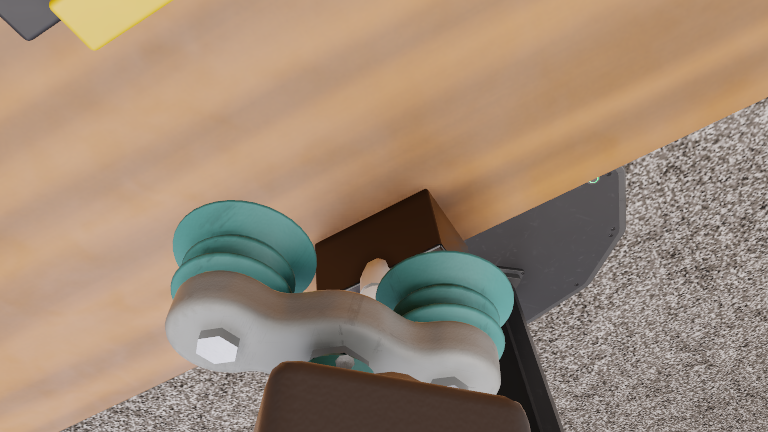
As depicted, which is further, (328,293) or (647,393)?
(647,393)

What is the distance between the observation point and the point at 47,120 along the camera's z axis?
0.333 metres

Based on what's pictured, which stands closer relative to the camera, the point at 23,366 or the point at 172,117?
the point at 172,117

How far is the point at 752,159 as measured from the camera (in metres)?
1.449

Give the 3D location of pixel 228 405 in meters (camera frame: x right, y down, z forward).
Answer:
(-0.438, 0.534, 1.846)

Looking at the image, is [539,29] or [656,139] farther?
[656,139]

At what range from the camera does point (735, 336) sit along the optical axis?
1.891 m

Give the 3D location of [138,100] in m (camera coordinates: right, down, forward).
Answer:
(-0.124, -0.058, 0.331)

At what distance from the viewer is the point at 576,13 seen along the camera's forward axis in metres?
0.326

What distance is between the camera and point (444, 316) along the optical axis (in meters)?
0.139

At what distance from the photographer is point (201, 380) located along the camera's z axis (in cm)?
175.8

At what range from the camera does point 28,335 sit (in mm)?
435

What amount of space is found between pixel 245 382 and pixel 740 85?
1.620m

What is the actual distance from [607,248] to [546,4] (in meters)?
0.967

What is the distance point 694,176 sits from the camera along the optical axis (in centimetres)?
146.4

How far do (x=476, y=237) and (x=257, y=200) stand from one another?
81.4 cm

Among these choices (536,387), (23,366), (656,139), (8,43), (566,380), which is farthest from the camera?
(566,380)

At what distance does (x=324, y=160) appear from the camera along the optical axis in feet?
1.207

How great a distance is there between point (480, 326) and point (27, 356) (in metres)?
0.413

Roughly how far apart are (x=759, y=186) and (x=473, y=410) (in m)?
1.668

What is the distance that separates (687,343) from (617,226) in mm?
913

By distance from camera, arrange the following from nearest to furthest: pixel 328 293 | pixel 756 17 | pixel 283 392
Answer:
pixel 283 392 < pixel 328 293 < pixel 756 17

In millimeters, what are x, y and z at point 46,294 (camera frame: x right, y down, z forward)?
(-213, 49, 413)
